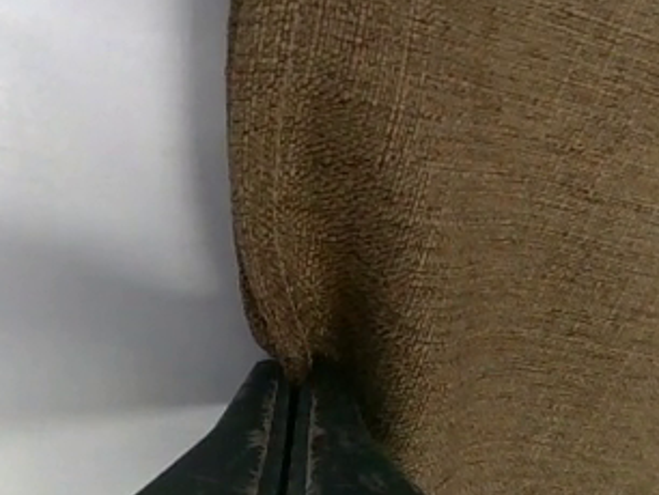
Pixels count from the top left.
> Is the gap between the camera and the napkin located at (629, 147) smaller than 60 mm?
No.
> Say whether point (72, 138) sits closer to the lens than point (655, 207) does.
Yes.
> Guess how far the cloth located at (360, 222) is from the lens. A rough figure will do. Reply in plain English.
Depth: 131 mm.
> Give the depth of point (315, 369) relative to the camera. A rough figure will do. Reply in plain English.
It's 137 mm away.
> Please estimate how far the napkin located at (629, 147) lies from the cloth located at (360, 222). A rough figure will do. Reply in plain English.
About 47 mm apart.
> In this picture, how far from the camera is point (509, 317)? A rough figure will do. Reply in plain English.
145 mm.
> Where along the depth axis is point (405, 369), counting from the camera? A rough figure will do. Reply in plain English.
Depth: 142 mm.
